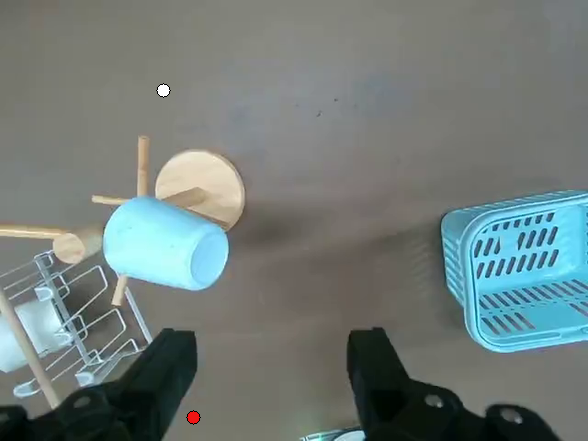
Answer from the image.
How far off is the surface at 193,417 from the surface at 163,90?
About 614 mm apart.
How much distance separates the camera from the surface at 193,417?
Depth: 702 mm.
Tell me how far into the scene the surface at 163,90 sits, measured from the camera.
Maybe 573 mm.
